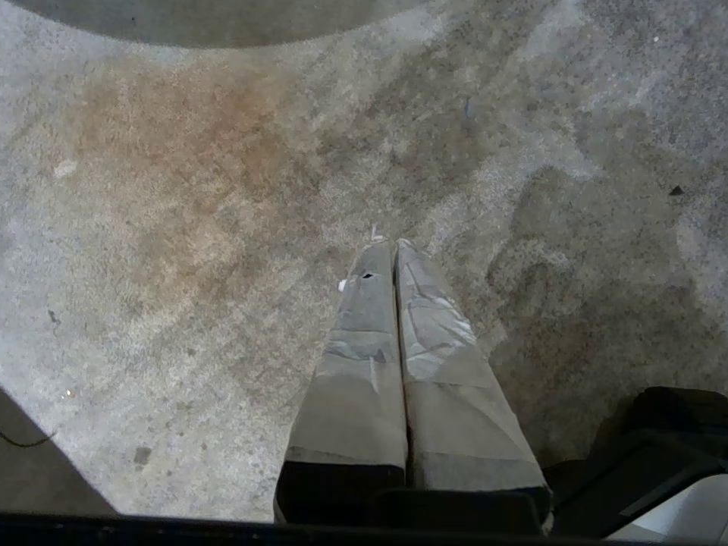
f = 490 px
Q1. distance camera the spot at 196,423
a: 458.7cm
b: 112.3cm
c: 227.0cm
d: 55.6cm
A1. d

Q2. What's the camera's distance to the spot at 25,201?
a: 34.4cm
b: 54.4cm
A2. b

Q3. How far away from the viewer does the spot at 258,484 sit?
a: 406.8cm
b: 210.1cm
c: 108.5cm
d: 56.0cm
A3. d

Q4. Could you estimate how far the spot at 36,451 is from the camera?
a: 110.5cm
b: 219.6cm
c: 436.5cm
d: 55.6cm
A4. d

